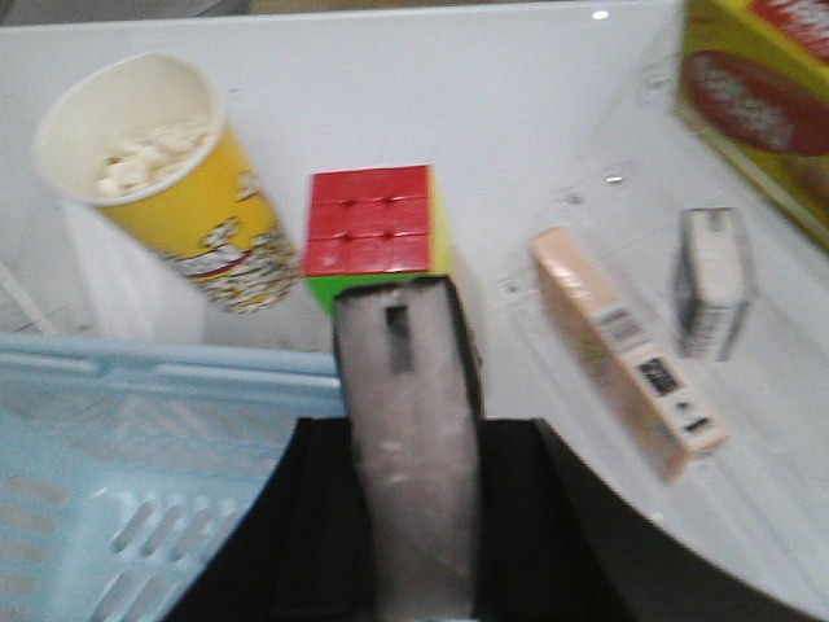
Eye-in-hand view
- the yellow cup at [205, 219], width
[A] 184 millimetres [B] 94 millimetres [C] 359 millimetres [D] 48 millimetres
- B
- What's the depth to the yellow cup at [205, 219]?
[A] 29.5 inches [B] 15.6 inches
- B
